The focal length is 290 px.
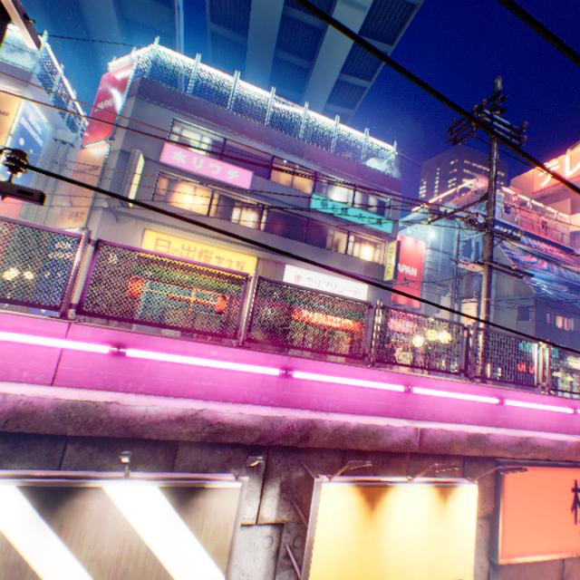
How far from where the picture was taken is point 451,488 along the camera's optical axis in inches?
165

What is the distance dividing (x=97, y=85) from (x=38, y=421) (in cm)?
4348

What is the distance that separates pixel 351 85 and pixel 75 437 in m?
31.8

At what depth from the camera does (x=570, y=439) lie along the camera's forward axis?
5.88 metres

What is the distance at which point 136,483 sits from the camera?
116 inches

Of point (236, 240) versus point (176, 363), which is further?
point (236, 240)

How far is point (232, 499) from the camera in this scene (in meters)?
3.22

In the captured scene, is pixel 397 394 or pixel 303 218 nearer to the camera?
pixel 397 394

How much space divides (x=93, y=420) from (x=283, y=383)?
2.47 meters

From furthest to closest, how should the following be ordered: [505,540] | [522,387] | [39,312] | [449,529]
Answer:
[522,387]
[39,312]
[505,540]
[449,529]

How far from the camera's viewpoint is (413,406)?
5.32 meters

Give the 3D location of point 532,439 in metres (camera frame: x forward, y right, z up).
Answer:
(5.49, 4.59, -2.84)

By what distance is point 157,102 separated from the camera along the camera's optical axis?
1474 cm

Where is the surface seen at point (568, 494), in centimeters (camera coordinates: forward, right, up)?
(574, 551, -404)

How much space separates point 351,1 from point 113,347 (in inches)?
991

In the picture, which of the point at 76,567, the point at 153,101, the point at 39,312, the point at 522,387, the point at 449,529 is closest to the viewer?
the point at 76,567

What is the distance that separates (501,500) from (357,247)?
14.8 meters

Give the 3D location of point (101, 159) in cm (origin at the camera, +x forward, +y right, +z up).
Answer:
(1411, -919, 633)

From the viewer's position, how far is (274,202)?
1623cm

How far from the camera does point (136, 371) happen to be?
12.8 feet

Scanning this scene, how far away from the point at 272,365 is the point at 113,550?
8.57ft

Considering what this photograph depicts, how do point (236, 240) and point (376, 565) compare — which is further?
point (236, 240)

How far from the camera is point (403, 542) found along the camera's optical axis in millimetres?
3859
